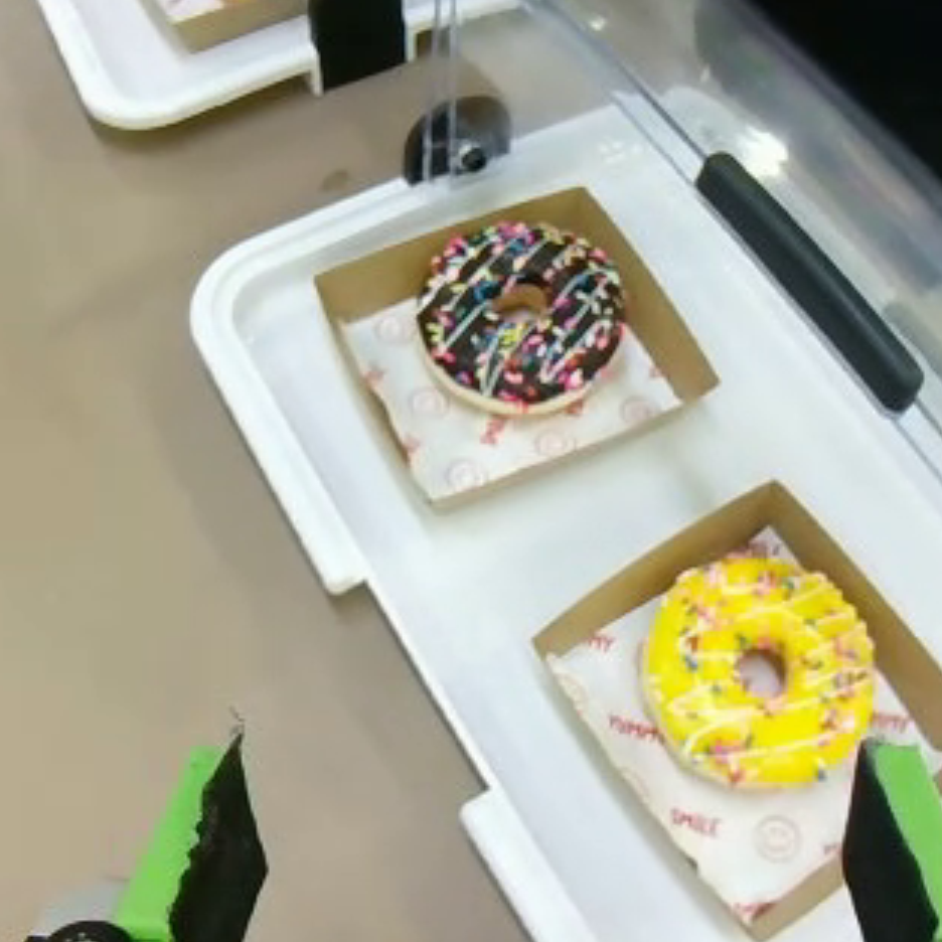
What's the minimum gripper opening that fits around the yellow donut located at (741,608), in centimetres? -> about 9.0 centimetres
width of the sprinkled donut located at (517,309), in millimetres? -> about 90 millimetres
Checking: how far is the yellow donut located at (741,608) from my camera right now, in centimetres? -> about 41.7 centimetres
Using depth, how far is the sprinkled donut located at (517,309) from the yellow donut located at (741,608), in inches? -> about 6.4 inches
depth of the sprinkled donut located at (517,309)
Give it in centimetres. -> about 47.9 centimetres
